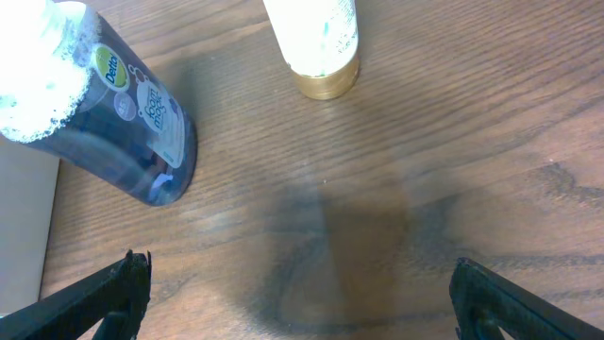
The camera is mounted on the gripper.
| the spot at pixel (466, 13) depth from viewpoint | 222 mm |
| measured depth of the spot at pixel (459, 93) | 196 mm |
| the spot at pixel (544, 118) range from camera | 177 mm |
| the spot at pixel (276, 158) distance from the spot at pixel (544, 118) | 162 mm |
